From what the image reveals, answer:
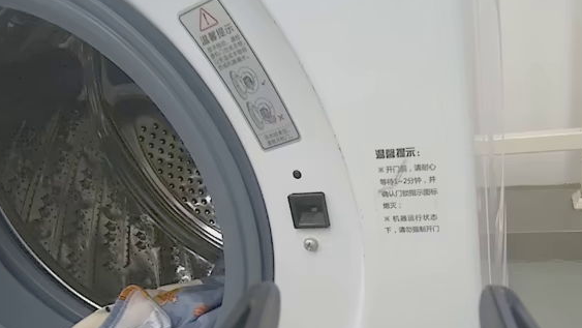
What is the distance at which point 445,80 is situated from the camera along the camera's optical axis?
0.727ft

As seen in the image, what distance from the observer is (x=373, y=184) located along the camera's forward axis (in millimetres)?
252

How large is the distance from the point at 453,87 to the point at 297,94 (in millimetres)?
84

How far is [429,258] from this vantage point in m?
0.254

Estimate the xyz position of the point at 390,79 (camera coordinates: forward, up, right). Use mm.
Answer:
(231, 38, 46)

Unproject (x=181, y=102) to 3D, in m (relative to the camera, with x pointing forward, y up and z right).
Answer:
(0.298, 0.033, -0.059)

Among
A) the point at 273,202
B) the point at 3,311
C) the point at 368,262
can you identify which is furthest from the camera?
the point at 3,311

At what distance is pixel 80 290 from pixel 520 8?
0.843 m

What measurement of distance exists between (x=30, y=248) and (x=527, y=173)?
3.093 feet

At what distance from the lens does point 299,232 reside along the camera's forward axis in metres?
0.302

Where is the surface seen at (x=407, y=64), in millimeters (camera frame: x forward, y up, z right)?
(225, 44, 53)

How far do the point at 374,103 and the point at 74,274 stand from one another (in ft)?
1.412

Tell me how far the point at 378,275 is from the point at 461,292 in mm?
45

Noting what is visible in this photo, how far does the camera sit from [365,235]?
26.4 cm

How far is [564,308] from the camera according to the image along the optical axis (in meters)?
0.812

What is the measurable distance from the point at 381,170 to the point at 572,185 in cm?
98.5

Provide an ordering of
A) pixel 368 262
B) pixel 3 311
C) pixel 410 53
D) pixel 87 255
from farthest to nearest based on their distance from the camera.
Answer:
pixel 87 255, pixel 3 311, pixel 368 262, pixel 410 53

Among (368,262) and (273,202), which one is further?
(273,202)

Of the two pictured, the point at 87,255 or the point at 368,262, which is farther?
the point at 87,255

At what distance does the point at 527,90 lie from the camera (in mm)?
949

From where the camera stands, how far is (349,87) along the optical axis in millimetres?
239

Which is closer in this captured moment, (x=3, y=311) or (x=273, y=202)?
(x=273, y=202)

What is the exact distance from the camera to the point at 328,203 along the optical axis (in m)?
0.286
